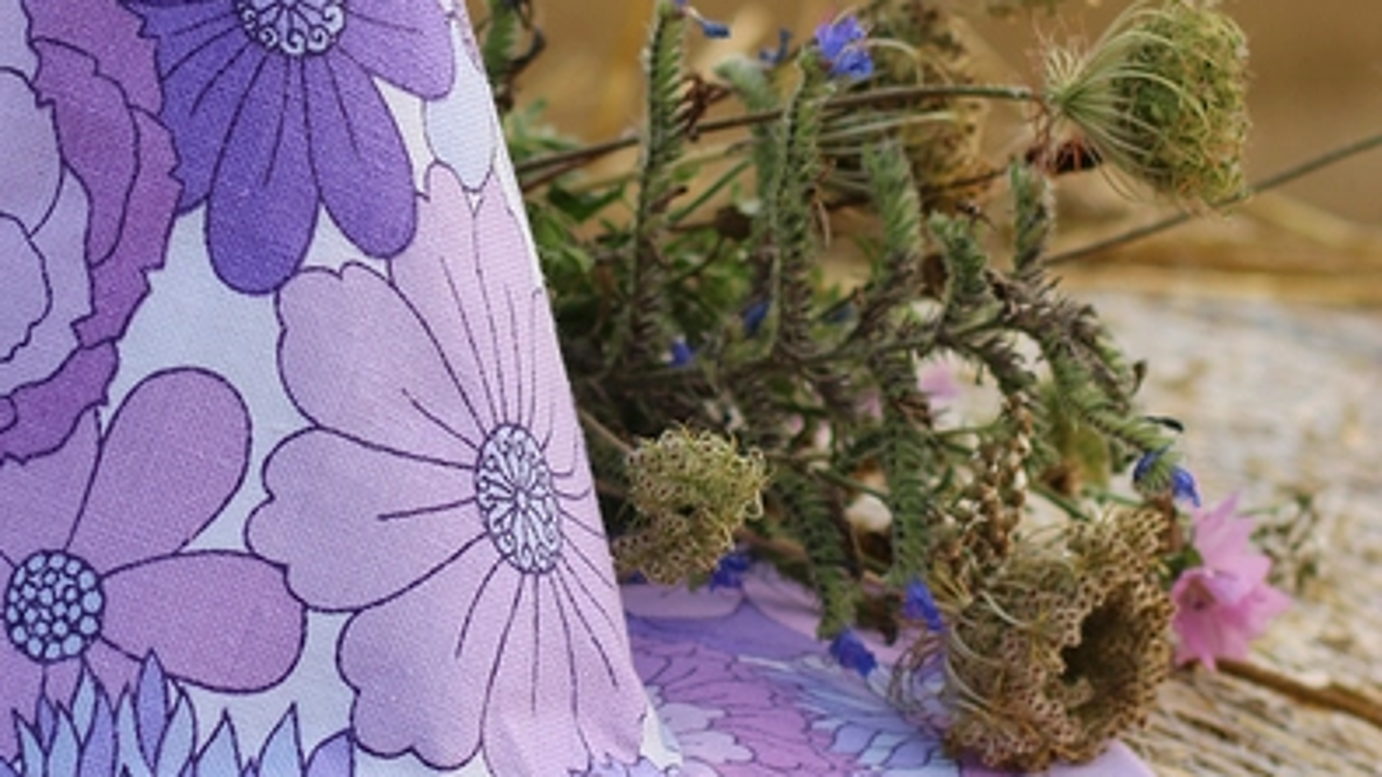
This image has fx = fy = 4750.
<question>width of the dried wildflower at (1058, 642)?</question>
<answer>4.1 cm</answer>
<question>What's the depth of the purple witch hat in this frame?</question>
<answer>85.1 cm</answer>
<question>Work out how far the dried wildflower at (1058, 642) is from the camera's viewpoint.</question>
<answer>93.6 cm</answer>
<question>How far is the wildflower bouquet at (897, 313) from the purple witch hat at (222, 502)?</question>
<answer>20.3 cm</answer>
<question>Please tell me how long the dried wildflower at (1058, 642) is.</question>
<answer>6.4 cm</answer>
